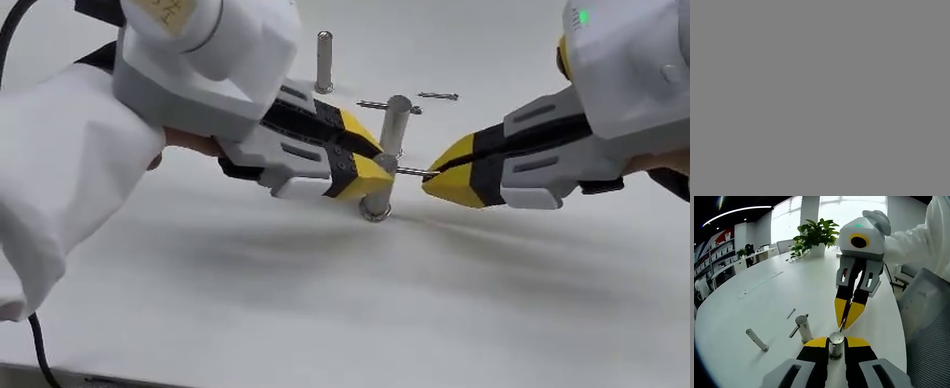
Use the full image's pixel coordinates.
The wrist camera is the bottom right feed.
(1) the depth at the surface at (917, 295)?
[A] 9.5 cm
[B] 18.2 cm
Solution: [B]
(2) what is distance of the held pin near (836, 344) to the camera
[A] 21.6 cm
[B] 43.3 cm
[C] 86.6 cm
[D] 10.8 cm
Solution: [D]
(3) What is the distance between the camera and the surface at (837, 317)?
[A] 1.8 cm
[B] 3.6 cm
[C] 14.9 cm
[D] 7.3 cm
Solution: [C]
